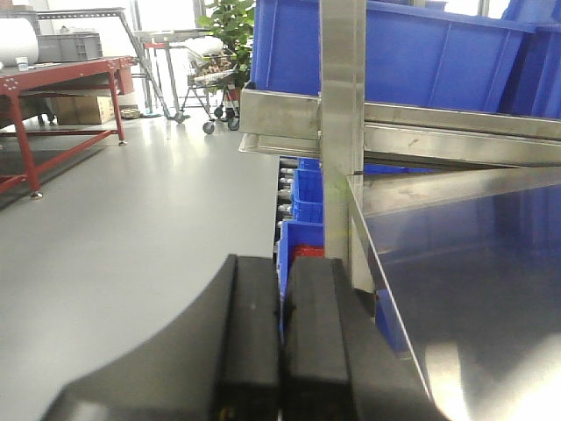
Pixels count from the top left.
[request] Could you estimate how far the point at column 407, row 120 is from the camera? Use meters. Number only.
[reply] 0.660
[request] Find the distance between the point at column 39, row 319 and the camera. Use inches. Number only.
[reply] 61.1
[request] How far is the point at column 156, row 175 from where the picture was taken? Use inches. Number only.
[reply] 117.5
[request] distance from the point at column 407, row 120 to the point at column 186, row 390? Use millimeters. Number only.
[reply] 651
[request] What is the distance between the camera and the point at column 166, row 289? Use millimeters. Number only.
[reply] 1678
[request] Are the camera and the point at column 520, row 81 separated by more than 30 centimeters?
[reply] Yes.
